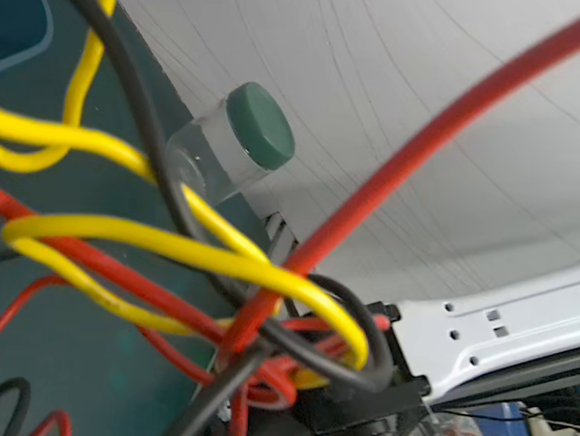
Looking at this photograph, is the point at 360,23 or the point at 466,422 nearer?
the point at 360,23

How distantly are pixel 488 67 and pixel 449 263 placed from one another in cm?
22.1

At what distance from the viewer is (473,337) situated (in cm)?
41.3

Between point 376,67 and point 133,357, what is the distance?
0.420 m

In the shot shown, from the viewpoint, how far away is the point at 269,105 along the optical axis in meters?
0.524

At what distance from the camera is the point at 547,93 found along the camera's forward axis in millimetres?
624

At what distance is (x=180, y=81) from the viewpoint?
2.235 ft

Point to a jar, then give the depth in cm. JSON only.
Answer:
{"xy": [250, 126], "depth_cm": 48.2}

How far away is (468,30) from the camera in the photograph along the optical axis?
61.0cm

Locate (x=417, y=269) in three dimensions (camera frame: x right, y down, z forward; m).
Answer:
(0.147, 0.057, 0.729)

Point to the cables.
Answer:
(55, 248)

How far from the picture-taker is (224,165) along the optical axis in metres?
0.505

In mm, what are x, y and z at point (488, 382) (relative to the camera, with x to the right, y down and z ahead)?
(128, 104, 421)

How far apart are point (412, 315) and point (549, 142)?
0.320m

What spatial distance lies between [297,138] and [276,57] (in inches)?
3.86

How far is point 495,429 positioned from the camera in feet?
3.127

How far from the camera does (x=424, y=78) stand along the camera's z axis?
0.635 metres
